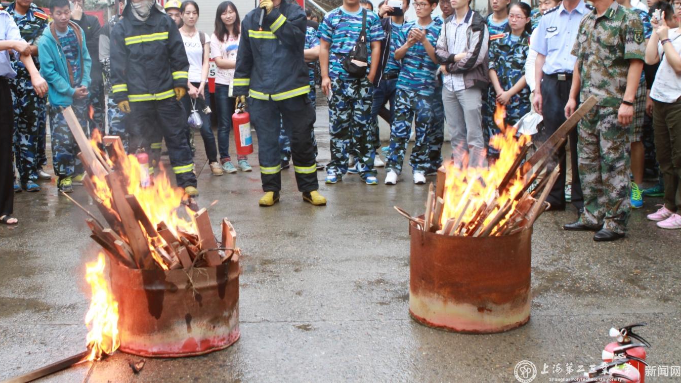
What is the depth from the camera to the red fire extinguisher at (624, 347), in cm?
300.8
